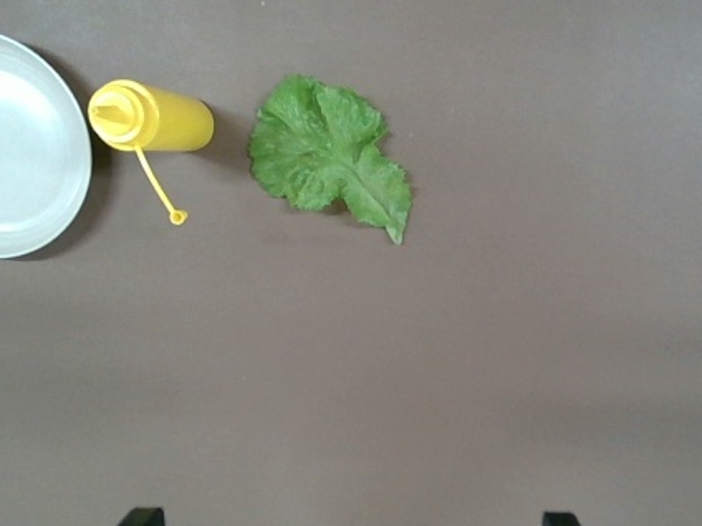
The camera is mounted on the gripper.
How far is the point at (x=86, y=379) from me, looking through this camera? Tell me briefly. Looks like 651 millimetres.
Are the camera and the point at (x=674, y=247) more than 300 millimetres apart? Yes.
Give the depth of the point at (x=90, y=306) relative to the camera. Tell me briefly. Depth: 637 millimetres.
